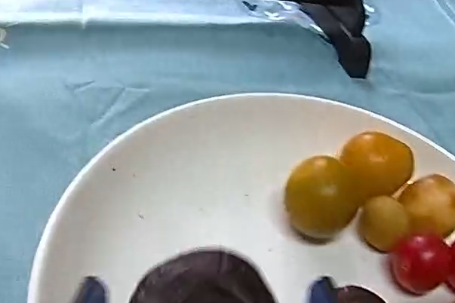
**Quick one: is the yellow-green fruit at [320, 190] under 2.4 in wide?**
Yes.

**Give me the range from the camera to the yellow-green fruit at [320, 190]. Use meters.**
Somewhere near 0.208 m.

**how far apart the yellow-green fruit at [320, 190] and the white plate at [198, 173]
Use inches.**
Best guess: 2.4 in.

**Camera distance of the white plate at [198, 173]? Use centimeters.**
The camera is 23.1 cm from the white plate at [198, 173].

